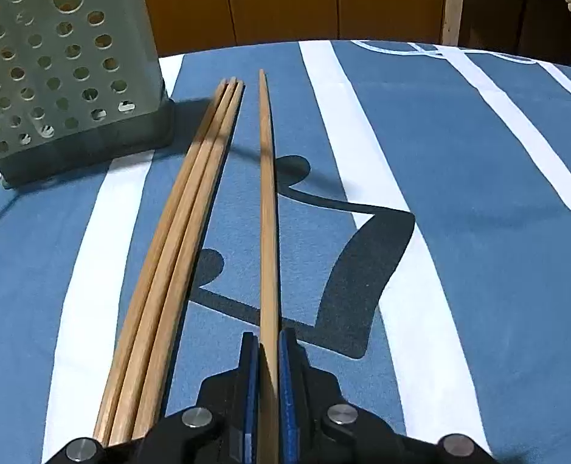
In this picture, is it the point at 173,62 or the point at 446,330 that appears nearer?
the point at 446,330

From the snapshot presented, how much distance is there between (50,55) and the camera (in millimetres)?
157

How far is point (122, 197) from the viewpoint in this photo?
7.56 inches

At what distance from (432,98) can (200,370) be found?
0.236 meters

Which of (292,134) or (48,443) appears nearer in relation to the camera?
(48,443)

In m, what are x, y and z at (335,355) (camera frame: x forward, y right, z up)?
(0.130, 0.018, -0.044)

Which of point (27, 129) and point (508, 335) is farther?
point (27, 129)

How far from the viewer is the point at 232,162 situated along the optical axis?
205mm

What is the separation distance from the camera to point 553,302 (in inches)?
5.34

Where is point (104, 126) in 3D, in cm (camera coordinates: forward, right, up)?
(20.3, -10.8, 6.5)

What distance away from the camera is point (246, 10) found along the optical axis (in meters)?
1.179

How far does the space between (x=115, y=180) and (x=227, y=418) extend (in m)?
0.167

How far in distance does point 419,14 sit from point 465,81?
1.239 m

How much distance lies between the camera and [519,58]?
320 millimetres

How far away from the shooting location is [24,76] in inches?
6.30

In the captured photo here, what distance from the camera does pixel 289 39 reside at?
1289 millimetres

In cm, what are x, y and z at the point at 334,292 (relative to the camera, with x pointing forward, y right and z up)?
(14.7, 2.0, -2.4)

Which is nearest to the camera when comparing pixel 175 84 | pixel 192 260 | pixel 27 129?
pixel 192 260

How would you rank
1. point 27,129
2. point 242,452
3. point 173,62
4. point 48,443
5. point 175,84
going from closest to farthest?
point 242,452
point 48,443
point 27,129
point 175,84
point 173,62

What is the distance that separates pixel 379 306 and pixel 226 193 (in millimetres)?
95

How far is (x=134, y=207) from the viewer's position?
186 mm

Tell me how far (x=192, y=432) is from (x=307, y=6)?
1.414 m

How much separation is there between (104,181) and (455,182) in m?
0.198
